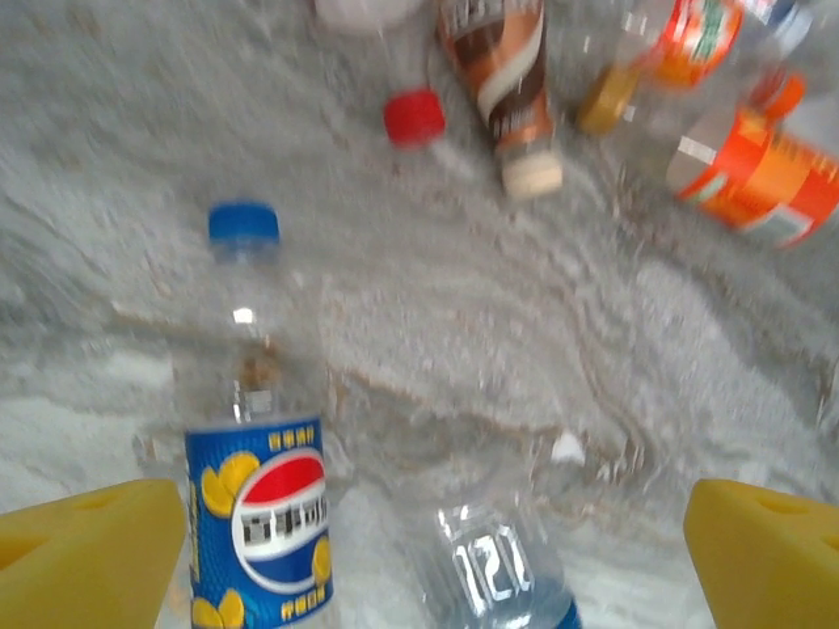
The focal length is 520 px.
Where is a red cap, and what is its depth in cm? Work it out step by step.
Pixel: (414, 121)
Endpoints: (385, 126), (442, 110)
Apparent span = √((442 - 385)² + (126 - 110)²) = 59 px
Real span ≈ 2.9 cm
Depth = focal length · real span / apparent span = 520 · 2.9 / 59 = 25.6 cm
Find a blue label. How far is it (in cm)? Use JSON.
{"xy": [257, 478], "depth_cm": 19.6}
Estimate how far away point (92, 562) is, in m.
0.070
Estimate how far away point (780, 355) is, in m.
0.341
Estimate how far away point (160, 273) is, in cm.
25.1
